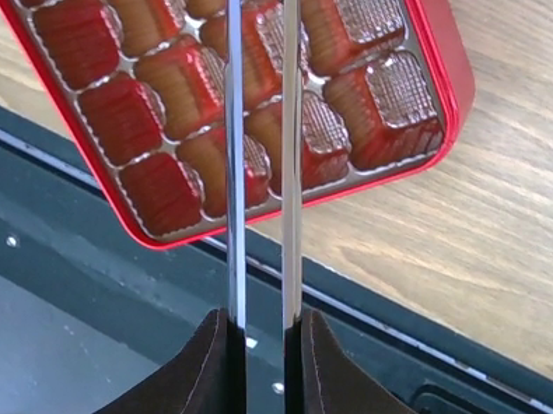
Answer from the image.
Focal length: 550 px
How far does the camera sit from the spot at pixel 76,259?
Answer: 422 mm
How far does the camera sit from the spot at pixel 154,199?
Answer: 311 mm
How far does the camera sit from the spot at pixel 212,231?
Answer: 280 mm
